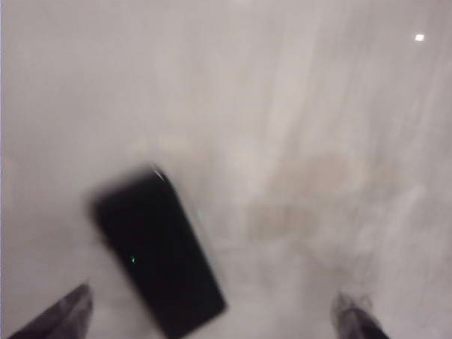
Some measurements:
Is the target, the black magnetic whiteboard eraser seen at (158, 253), left or right of where the fingers are? Left.
How far forward until the jaws are level with the glossy whiteboard seen at (314, 132)? It's 19.5 cm.
How far does the TCP still need to travel forward to reach the level of the black magnetic whiteboard eraser seen at (158, 253)? It's 12.2 cm.
